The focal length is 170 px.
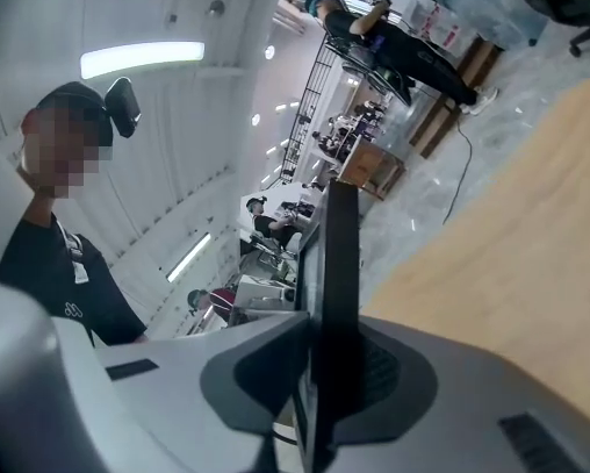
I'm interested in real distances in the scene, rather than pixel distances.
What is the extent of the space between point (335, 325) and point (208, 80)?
307.4 cm

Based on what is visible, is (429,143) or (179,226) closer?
(429,143)

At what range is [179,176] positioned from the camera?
8.150ft

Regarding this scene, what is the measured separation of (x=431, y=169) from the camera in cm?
132.6

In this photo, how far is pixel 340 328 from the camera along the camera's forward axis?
0.277 feet

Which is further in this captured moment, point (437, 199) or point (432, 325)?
point (437, 199)

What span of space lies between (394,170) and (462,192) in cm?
135.8

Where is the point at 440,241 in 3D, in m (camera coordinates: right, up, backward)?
(0.386, -0.016, -0.373)

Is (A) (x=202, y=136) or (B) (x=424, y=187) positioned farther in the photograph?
(A) (x=202, y=136)

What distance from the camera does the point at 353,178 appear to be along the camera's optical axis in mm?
2345

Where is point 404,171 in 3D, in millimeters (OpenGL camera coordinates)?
(1444, 869, -1959)

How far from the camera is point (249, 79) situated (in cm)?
215.2

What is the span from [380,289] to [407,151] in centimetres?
231.3

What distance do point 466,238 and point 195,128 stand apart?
3.15 m

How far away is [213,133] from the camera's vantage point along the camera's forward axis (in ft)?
8.49

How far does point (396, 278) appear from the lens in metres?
0.51

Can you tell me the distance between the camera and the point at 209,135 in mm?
2553
